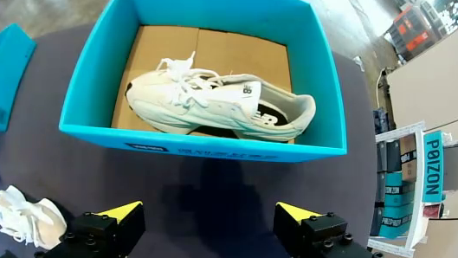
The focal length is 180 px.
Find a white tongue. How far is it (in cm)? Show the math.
Pixel: (243, 94)
Edges: (213, 99), (259, 99)
Span in the image = 259 - 213 = 46 px
Actual span ≈ 5.6 cm
Depth = focal length × actual span / span in the image = 180 × 5.6 / 46 = 21.9 cm
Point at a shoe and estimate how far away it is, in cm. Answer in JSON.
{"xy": [177, 99], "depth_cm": 23.6}
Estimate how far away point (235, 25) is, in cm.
34.2
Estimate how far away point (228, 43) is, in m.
0.358
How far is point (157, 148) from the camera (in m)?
0.243
